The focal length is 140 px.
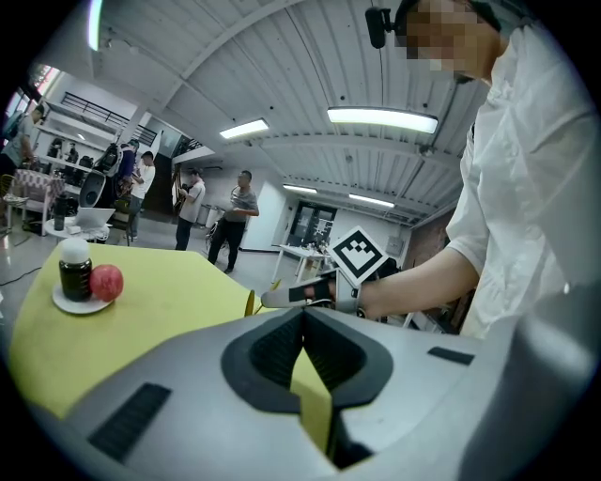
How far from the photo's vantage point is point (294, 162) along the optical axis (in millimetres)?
2868

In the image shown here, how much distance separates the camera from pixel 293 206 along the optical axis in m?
4.419

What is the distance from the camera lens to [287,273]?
3.146 m

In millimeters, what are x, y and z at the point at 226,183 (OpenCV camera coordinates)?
(-2164, -1636, 3717)

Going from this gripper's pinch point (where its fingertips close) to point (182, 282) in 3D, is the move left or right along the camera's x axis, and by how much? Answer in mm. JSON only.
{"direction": "left", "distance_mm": 361}

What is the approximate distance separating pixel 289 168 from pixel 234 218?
81.68 inches

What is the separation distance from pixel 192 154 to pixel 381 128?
485.1 centimetres

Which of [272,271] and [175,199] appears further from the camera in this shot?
[175,199]

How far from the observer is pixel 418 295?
14.9cm

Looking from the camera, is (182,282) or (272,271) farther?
(272,271)

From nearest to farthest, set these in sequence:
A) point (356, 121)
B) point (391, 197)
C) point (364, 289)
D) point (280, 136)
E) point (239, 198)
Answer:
1. point (364, 289)
2. point (356, 121)
3. point (239, 198)
4. point (280, 136)
5. point (391, 197)

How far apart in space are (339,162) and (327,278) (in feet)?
8.979

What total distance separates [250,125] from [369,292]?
231.5cm

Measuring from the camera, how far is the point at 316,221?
417.0 cm

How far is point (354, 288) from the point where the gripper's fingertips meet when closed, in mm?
85

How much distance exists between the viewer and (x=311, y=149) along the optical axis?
2258 mm

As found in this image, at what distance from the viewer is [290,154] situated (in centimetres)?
259.7

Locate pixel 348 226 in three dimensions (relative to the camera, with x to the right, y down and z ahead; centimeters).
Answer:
(142.1, -36.7, 402.7)

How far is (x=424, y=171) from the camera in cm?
165.7

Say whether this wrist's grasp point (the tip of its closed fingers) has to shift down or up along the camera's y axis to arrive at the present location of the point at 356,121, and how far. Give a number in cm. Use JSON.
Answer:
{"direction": "up", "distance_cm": 123.2}

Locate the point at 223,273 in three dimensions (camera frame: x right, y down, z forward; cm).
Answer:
(-30.3, 13.5, 50.5)

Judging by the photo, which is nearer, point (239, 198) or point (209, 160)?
point (239, 198)

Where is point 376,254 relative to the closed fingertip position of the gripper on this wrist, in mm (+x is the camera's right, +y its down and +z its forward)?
(96, -33, 71)

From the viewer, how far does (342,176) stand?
9.377 feet

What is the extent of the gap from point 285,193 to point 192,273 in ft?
13.114

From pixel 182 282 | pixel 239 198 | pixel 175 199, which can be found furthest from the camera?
pixel 175 199

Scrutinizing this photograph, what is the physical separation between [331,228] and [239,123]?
338.5 centimetres
